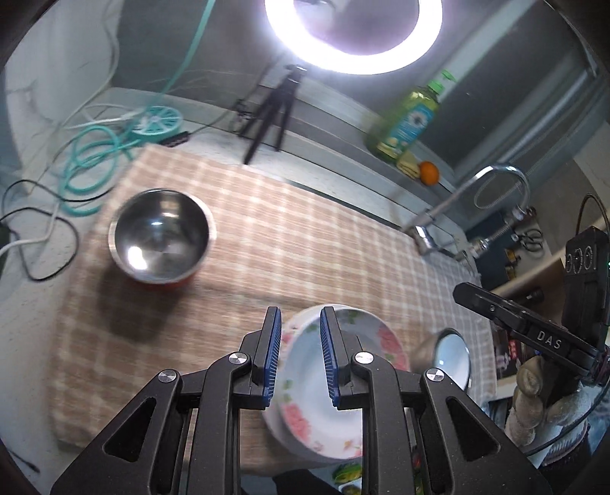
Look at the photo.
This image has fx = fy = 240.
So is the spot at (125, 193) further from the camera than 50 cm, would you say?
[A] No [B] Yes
A

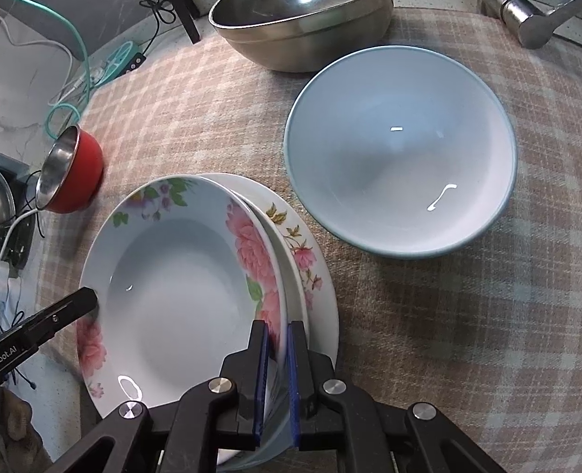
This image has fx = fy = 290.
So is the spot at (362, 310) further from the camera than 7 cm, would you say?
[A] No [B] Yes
B

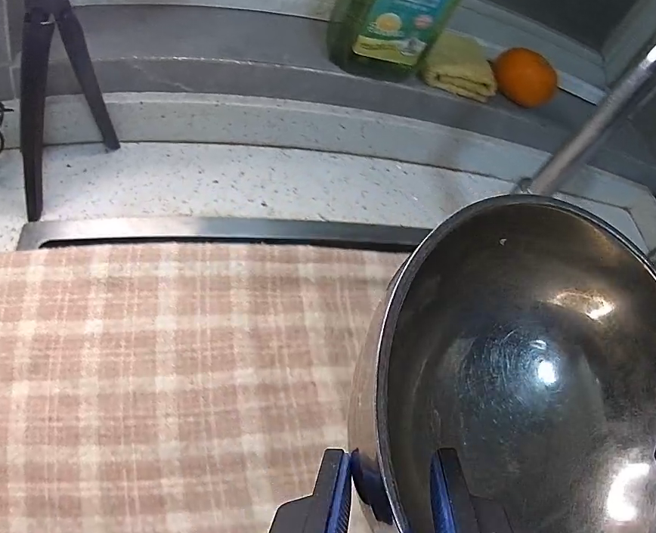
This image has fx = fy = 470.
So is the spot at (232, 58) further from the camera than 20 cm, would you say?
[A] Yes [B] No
A

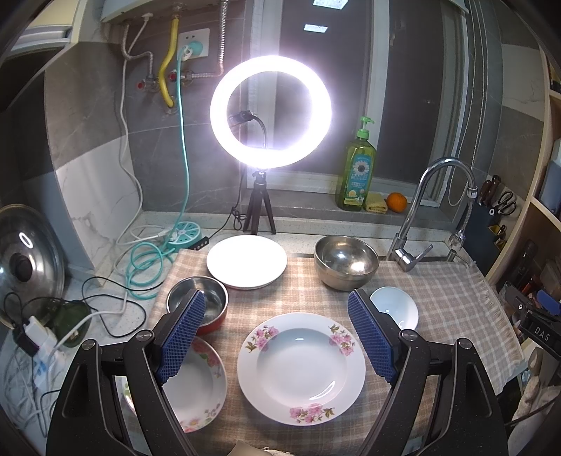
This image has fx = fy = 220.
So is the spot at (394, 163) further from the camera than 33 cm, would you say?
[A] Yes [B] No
A

